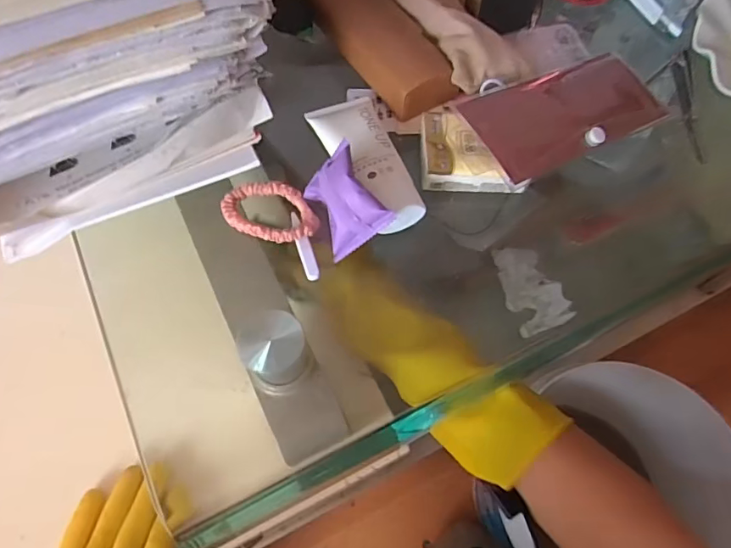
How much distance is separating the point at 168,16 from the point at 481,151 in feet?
0.69

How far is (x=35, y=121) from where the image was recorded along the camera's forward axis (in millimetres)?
243

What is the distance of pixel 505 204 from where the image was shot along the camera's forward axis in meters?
0.64

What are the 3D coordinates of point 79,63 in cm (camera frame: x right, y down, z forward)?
(-13.3, -9.8, 23.2)

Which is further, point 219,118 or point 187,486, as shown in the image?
point 187,486

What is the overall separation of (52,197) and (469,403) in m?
0.30

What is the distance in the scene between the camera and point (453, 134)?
35.6cm

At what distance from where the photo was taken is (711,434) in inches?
21.59

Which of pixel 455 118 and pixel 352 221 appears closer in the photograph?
pixel 352 221

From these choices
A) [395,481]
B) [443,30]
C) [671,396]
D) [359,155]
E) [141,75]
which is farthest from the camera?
[395,481]

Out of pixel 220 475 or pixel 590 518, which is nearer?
pixel 590 518

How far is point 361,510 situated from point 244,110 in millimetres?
606

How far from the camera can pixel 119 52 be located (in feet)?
0.77

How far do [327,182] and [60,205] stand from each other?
6.34 inches

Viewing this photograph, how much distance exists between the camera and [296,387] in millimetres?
358

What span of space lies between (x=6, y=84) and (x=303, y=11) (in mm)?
266

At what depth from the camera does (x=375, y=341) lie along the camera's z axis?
41.8 centimetres

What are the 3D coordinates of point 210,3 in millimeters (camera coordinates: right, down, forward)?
(-76, -132, 244)

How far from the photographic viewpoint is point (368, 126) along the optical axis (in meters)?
0.37

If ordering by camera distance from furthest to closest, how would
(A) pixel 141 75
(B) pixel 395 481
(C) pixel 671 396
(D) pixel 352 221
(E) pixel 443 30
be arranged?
(B) pixel 395 481 → (C) pixel 671 396 → (E) pixel 443 30 → (D) pixel 352 221 → (A) pixel 141 75

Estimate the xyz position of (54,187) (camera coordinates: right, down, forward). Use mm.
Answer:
(-188, -52, 302)

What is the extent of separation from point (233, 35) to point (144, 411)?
1.007ft

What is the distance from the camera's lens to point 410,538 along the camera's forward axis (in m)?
0.71
